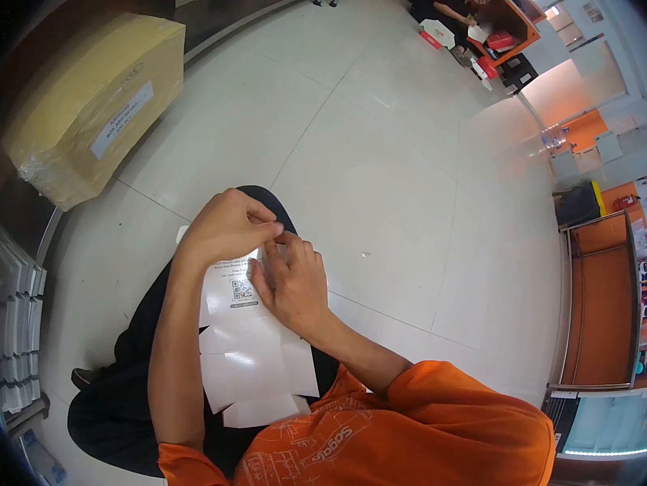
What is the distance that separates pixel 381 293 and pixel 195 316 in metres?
0.509

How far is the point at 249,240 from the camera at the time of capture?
262mm

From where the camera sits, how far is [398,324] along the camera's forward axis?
64.1cm

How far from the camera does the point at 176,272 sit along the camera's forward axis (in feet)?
0.687

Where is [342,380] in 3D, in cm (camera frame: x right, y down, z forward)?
(3.3, 25.0, 40.3)

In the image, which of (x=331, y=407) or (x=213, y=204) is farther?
(x=331, y=407)

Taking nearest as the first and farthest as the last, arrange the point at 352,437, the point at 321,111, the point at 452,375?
1. the point at 352,437
2. the point at 452,375
3. the point at 321,111

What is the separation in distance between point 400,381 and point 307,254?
0.746 ft

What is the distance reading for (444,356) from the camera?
2.248ft

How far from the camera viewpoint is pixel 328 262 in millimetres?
596

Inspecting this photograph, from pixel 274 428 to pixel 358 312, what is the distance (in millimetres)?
361

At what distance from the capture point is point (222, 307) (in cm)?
32.4

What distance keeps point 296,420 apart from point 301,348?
122mm

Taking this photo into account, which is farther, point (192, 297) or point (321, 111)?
point (321, 111)

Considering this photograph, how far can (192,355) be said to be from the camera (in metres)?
0.214

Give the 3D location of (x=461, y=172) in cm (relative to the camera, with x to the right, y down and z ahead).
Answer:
(58.2, -30.2, 90.4)

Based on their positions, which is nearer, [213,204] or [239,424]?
[213,204]

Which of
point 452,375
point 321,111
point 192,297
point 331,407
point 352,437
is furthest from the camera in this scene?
point 321,111

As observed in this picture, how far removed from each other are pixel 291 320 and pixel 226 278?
0.107 meters

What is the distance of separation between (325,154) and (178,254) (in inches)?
20.92

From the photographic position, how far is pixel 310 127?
663 millimetres

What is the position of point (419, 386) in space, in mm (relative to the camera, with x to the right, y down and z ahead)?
(128, 193, 275)

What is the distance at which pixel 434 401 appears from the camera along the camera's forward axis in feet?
0.758
